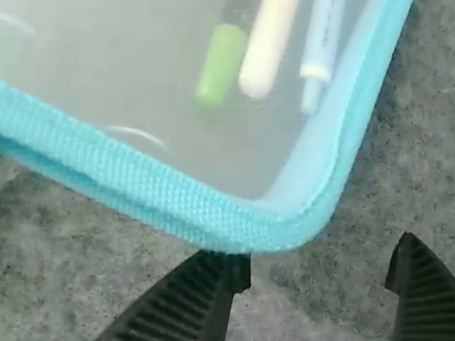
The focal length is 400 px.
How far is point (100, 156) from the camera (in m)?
0.09
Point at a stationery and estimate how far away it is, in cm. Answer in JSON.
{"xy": [270, 27], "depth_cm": 16.8}
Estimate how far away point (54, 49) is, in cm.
16.1
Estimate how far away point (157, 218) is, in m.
0.10
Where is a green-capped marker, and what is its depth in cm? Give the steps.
Pixel: (220, 63)
Endpoints: (215, 28), (248, 39)
Apparent size = sqrt((248 - 215)^2 + (39 - 28)^2) = 35 px
True size ≈ 1.4 cm
Distance from the camera = focal length * true size / apparent size = 400 * 1.4 / 35 = 16.0 cm
